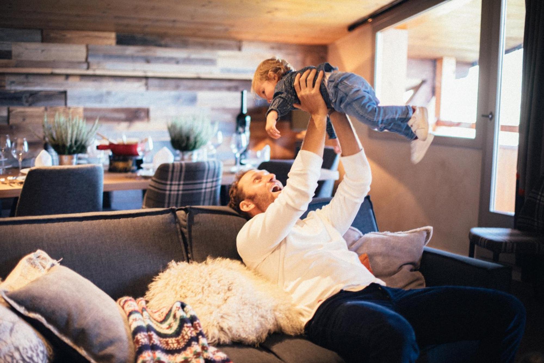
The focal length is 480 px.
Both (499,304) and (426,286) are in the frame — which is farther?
(426,286)

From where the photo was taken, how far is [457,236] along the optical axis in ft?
12.9

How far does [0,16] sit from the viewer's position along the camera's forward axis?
4.43 m

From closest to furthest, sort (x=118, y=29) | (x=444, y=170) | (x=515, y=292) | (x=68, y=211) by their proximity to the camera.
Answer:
(x=68, y=211) < (x=515, y=292) < (x=444, y=170) < (x=118, y=29)

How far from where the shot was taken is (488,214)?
11.8ft

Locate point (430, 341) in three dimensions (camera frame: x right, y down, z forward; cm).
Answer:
(54, 55, 166)

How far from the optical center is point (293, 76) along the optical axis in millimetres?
2039

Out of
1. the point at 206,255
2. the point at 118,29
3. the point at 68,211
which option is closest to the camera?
the point at 206,255

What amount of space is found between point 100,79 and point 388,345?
464cm

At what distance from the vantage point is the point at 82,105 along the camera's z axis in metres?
5.15

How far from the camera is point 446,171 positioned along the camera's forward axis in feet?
13.3

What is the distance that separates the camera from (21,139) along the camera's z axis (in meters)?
3.20

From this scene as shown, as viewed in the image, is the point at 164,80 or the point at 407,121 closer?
the point at 407,121

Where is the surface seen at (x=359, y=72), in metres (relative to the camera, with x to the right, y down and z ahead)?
(0.97, -1.21, 5.35)

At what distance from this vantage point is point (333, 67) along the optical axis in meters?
2.07

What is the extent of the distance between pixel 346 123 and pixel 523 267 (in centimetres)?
208

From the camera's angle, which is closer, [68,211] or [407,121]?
[407,121]

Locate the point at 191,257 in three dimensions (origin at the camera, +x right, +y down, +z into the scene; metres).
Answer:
(-0.32, 0.30, 1.93)

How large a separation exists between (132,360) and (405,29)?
14.3ft

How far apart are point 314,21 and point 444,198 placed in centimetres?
222

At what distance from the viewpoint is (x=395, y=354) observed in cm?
139

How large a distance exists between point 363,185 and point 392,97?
331cm

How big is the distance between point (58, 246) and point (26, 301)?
1.36 ft
